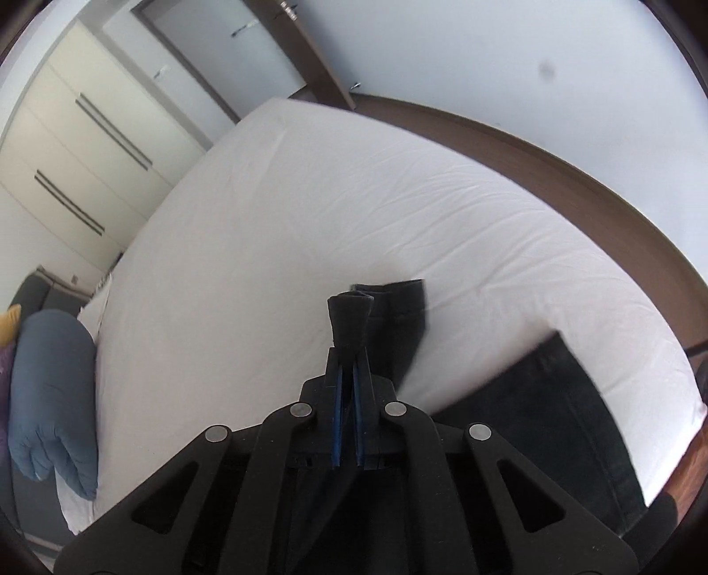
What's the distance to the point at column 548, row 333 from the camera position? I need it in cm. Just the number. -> 15.6
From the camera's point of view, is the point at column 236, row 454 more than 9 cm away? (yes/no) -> no
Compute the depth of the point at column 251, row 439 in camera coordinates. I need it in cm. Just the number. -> 6.9
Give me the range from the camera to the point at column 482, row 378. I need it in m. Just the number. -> 0.167
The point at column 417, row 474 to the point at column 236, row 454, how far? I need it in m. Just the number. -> 0.049
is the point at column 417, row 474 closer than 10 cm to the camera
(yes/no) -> yes
